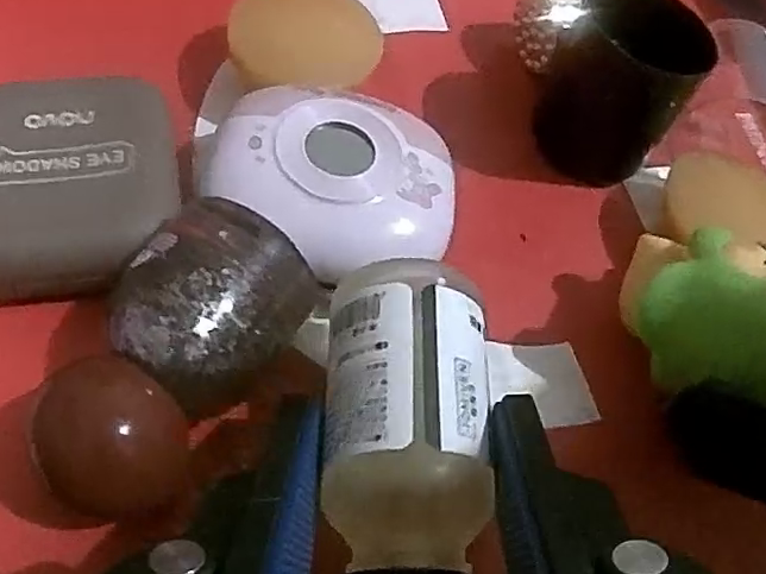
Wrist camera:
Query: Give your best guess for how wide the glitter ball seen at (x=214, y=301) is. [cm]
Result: 3.0 cm
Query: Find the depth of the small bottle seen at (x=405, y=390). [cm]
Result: 11.1 cm
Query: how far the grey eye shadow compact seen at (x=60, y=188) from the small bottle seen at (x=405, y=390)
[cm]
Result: 7.5 cm
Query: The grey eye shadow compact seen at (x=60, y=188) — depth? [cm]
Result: 12.9 cm
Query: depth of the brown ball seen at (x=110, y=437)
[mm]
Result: 101 mm
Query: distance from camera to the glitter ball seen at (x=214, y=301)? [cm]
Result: 11.4 cm
